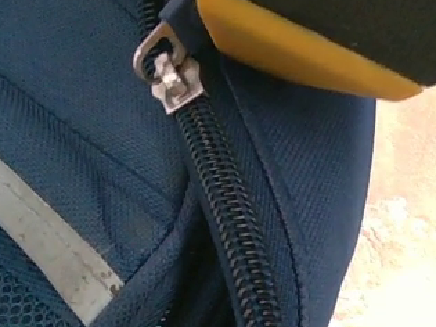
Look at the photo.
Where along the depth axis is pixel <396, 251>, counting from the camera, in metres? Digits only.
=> 0.195
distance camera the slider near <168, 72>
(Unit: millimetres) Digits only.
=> 98
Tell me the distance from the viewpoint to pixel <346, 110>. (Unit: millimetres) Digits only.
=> 106
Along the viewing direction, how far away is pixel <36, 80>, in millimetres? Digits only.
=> 122
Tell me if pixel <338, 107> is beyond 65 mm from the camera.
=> yes
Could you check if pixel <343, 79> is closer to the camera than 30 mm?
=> no
